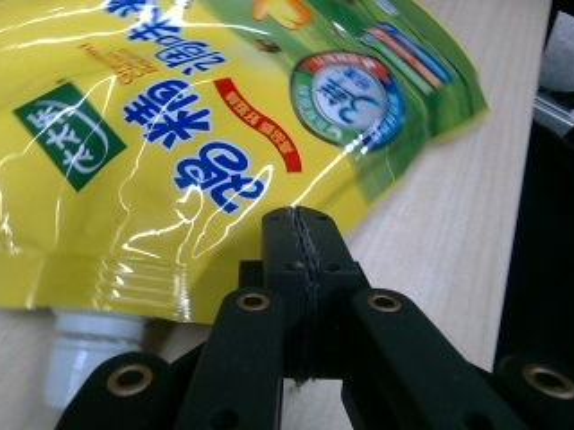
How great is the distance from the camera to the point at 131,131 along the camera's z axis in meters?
0.108

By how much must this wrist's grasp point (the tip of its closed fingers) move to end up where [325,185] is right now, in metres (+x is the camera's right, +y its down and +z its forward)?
(0.010, -0.016, 0.003)

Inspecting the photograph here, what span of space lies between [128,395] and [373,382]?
0.127 ft

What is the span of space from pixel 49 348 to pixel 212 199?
5.9cm

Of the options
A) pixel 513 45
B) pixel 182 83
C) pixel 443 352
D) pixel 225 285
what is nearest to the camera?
pixel 443 352

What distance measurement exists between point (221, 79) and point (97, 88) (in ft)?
0.122

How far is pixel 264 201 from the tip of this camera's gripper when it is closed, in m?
0.021

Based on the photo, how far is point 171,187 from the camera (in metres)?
0.105

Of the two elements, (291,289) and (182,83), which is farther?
(182,83)

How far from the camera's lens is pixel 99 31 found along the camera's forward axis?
128 millimetres

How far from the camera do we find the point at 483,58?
0.199 meters

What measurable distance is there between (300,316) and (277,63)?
0.088 metres

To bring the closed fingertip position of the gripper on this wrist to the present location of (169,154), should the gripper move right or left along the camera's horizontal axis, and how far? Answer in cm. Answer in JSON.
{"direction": "left", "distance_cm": 3.5}

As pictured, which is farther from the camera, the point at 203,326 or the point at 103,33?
the point at 103,33

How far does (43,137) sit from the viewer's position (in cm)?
10.4

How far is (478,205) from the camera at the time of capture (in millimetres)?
158

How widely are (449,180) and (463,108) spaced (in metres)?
0.030

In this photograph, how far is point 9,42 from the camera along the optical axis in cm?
12.0

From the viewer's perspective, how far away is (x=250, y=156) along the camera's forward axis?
11.3 cm

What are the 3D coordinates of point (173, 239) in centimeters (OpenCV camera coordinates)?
(-2.9, 0.6, 9.9)

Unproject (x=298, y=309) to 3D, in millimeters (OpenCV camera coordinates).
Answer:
(2, 18, 75)

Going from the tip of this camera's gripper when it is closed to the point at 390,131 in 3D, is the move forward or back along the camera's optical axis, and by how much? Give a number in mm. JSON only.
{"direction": "forward", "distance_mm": 20}

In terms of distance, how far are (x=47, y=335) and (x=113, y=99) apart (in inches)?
2.71

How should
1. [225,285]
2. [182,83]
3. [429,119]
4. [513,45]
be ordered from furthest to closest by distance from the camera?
1. [513,45]
2. [429,119]
3. [182,83]
4. [225,285]

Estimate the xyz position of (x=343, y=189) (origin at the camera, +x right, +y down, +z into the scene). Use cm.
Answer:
(1.7, -0.8, 12.1)

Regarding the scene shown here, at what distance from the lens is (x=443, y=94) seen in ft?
0.503
